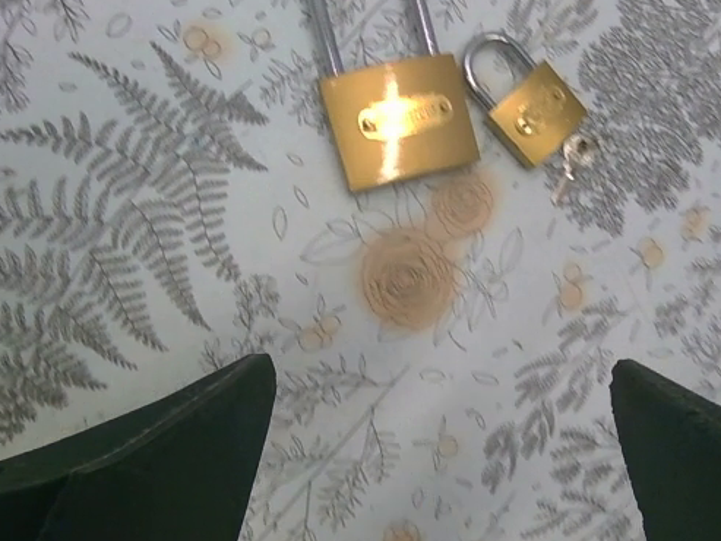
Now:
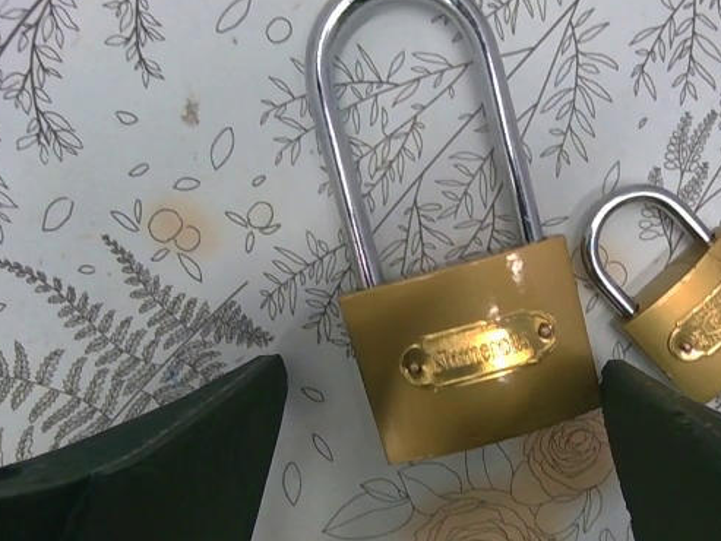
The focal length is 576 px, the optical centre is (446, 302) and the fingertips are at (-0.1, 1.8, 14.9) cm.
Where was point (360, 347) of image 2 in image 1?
[332, 111]
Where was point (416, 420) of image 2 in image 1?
[368, 160]
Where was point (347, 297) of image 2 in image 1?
[324, 80]
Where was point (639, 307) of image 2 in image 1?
[498, 104]
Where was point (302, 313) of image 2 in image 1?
[288, 104]
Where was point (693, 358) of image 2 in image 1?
[529, 133]
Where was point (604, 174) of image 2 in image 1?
[473, 30]
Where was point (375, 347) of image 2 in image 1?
[342, 111]
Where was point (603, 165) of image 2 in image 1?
[472, 25]
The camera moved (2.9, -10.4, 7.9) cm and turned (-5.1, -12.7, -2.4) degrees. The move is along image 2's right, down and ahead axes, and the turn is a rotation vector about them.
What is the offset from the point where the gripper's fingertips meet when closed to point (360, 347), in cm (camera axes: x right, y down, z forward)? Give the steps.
Same point in image 1: (332, 111)
Lens distortion: small
Corrected for the turn = (332, 111) rotated by (5.1, 12.7, 2.4) degrees = (469, 54)
Shift in y = 54 - 347 = -293 px
Pixels from centre = 54 - 302 = -248 px
Depth = (focal length * move down - pixels from centre * move ahead) / shift = (576 * (-10.4) - (-248) * 7.9) / (-293) = (-5990.4 - (-1959.2)) / (-293) = -4031.2 / (-293) = 13.8 cm
Right of the camera = (x - centre x) * depth / focal length = (360 - 446) * 13.8 / 576 = -2.1 cm
Down from the camera = (y - centre y) * depth / focal length = (347 - 302) * 13.8 / 576 = 1.1 cm
Offset = (right, down, depth) - fingertips = (-2.1, 1.1, 13.8) - (-0.1, 1.8, 14.9) = (-2.0, -0.7, -1.1) cm
Would the fingertips close on that exact spot? maybe
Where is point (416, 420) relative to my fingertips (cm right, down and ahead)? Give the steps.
Same point in image 1: (368, 160)
Lens distortion: small
Corrected for the turn = (368, 160) rotated by (5.1, 12.7, 2.4) degrees = (503, 104)
Shift in y = 104 - 420 = -316 px
Pixels from centre = 104 - 302 = -198 px
Depth = (focal length * move down - pixels from centre * move ahead) / shift = (576 * (-10.4) - (-198) * 7.9) / (-316) = (-5990.4 - (-1564.2)) / (-316) = -4426.2 / (-316) = 14.0 cm
Right of the camera = (x - centre x) * depth / focal length = (416 - 446) * 14.0 / 576 = -0.7 cm
Down from the camera = (y - centre y) * depth / focal length = (420 - 302) * 14.0 / 576 = 2.9 cm
Offset = (right, down, depth) - fingertips = (-0.7, 2.9, 14.0) - (-0.1, 1.8, 14.9) = (-0.6, 1.1, -0.9) cm
Would the fingertips close on that exact spot? yes
